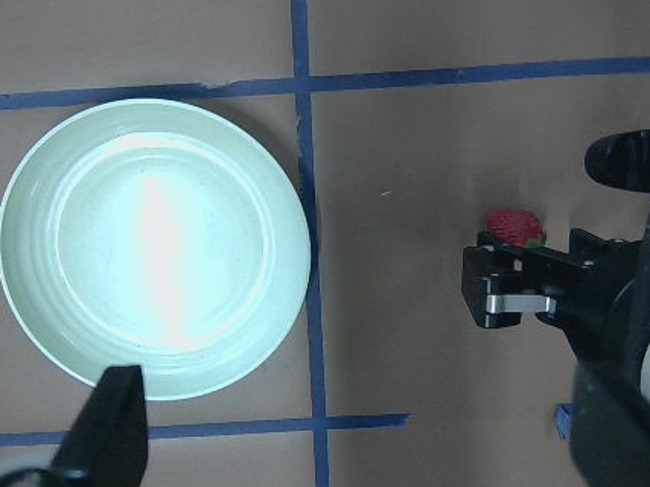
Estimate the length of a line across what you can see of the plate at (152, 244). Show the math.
True size ≈ 19.8 cm
Opposite edges: (0, 207), (305, 287)
Size in pixels = √((305 - 0)² + (287 - 207)²) = 315 px
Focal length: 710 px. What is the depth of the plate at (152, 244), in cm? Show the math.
Depth = focal length × true size / size in pixels = 710 × 19.8 / 315 = 44.6 cm
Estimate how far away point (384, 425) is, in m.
0.504
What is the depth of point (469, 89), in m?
0.453
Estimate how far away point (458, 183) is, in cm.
46.6
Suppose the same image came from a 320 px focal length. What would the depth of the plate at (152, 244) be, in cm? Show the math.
Depth = focal length × true size / size in pixels = 320 × 19.8 / 315 = 20.1 cm
